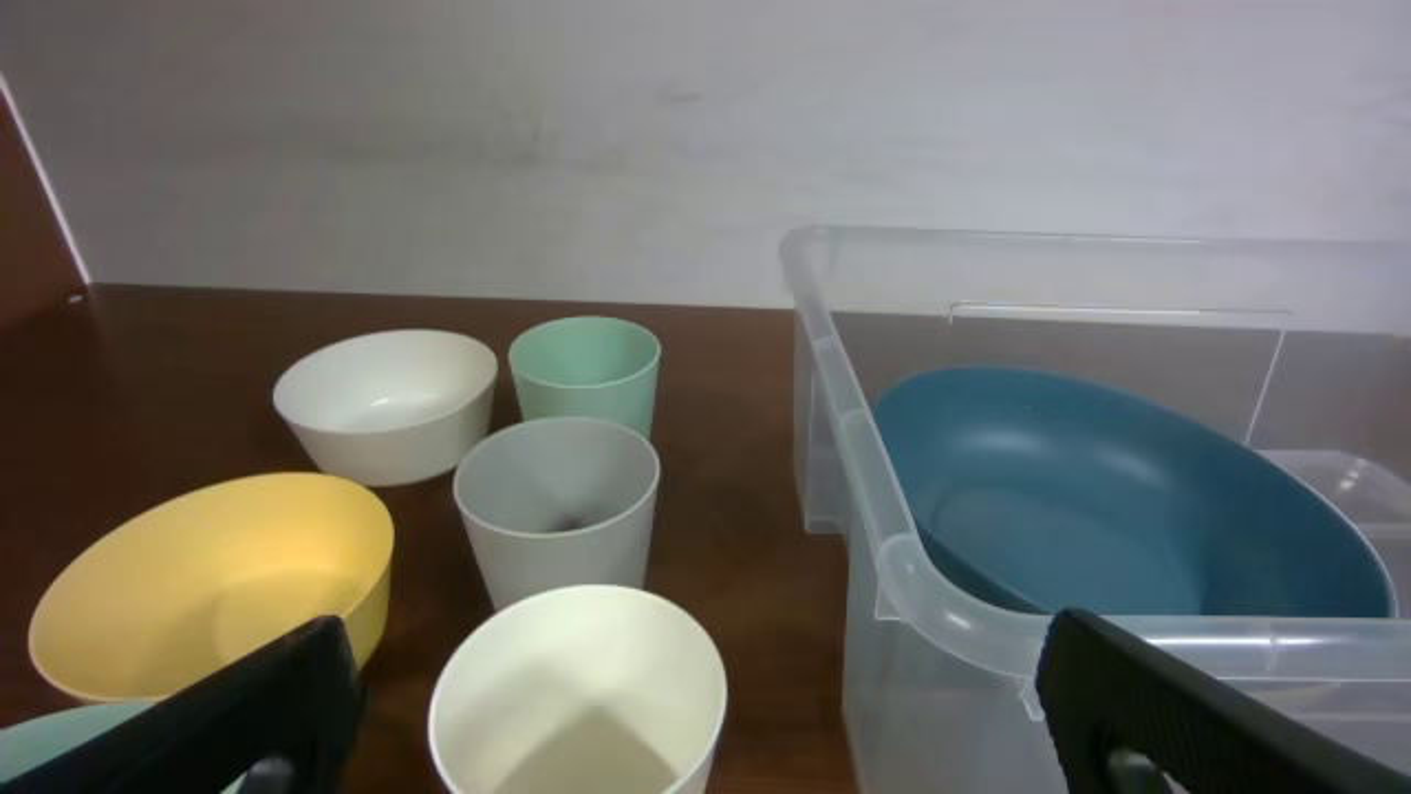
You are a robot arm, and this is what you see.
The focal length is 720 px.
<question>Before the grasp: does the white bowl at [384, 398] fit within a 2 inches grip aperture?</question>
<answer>no</answer>
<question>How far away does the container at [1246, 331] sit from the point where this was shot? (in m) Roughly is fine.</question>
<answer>0.40 meters</answer>
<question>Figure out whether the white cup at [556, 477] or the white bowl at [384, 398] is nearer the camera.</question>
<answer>the white cup</answer>
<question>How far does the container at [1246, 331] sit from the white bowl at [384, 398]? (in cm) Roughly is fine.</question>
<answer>51 centimeters</answer>
